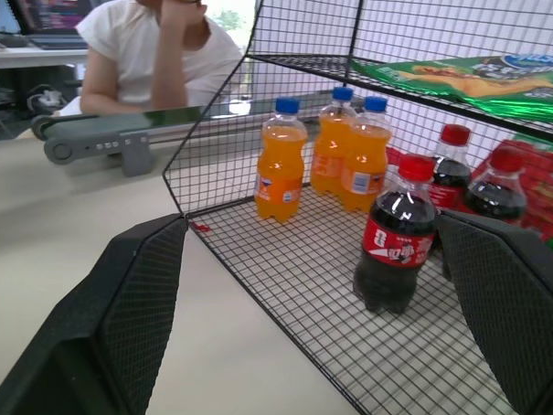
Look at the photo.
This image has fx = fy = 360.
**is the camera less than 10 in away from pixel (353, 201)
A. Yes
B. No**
B

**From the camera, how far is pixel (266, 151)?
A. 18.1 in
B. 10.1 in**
A

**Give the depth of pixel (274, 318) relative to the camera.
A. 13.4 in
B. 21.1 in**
A

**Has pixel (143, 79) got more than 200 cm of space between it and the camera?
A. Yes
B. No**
B

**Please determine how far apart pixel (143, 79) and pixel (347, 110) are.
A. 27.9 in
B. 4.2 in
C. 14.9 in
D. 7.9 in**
A

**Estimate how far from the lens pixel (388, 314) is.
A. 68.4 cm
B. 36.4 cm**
B

